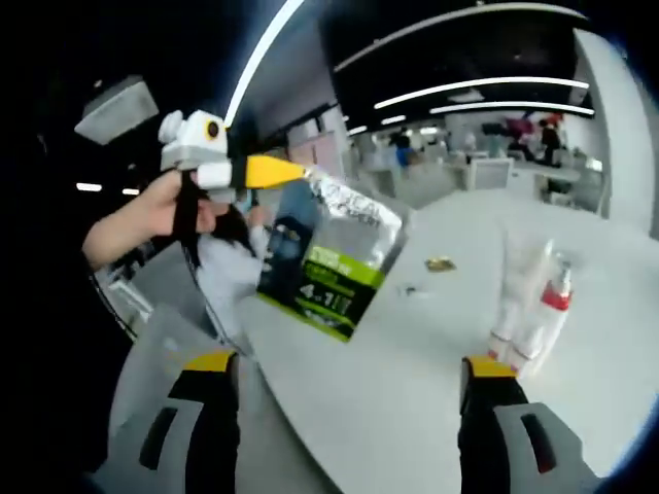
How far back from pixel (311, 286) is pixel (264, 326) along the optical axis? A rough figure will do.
0.22 meters farther.
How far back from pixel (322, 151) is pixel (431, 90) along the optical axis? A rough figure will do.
2.64 meters farther.
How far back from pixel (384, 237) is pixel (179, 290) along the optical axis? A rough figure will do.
0.61 meters farther.
